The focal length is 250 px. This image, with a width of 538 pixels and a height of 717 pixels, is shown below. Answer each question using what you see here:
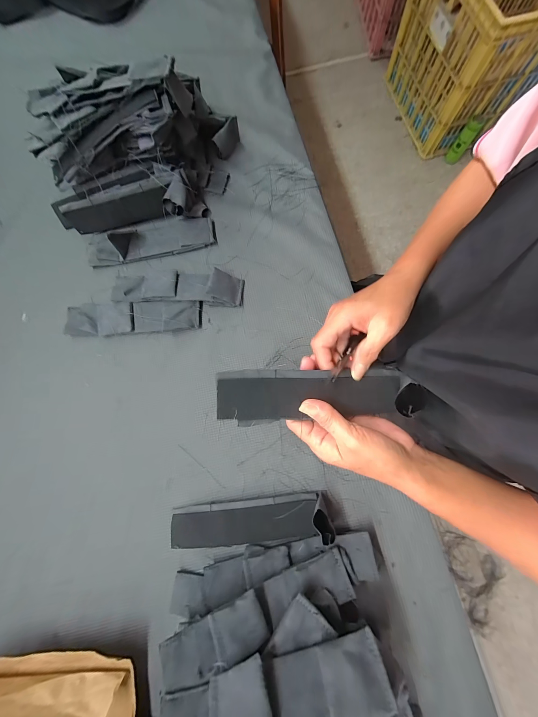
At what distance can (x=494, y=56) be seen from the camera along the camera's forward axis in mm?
957

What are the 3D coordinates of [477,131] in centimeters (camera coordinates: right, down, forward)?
(105.3, -114.5, 128.3)

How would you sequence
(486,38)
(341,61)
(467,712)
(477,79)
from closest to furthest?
1. (467,712)
2. (486,38)
3. (477,79)
4. (341,61)

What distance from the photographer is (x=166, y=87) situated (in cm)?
33.1

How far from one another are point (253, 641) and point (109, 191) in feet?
1.94

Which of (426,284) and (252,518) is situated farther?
(252,518)

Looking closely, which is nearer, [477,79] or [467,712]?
[467,712]

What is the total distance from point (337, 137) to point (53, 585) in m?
1.99

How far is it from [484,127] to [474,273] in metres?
1.78

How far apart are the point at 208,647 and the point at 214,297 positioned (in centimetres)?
38.8

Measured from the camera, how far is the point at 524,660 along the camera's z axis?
3.268ft

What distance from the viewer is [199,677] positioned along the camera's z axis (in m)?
0.24

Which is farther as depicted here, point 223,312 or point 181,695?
point 223,312

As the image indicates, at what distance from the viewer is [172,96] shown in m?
0.34

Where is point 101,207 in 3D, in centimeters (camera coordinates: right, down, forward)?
(-25.9, -23.4, 39.3)

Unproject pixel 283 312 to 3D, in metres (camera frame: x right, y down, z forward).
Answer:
(0.021, -0.069, 0.379)

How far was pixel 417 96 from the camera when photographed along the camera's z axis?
4.172 feet

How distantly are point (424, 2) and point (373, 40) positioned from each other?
1.752ft

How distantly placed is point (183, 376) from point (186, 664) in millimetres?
293

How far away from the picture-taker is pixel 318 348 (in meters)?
0.24

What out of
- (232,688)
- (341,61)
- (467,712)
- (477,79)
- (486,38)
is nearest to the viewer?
(232,688)

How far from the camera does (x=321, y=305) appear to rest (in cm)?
37.6

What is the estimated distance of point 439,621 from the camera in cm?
29.7
